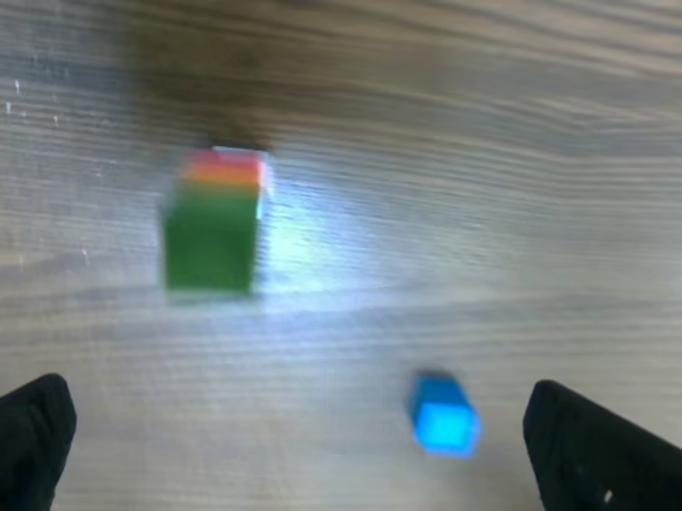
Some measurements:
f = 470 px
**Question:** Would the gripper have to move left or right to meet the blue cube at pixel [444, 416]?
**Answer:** Right

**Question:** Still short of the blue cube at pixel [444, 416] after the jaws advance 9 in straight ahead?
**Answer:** No

